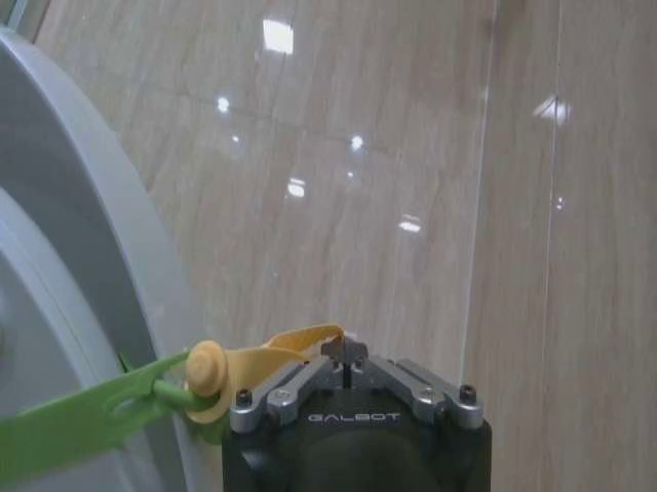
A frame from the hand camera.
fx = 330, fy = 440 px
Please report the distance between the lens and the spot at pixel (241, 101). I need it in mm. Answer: 736 mm.
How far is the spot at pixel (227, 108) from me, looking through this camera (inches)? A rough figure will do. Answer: 29 in.
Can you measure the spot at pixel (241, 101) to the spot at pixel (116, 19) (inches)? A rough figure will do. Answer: 13 in.
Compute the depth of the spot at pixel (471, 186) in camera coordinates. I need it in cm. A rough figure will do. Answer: 74 cm.
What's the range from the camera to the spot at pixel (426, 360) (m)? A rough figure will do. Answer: 0.67 m.
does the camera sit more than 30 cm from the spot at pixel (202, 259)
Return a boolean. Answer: True
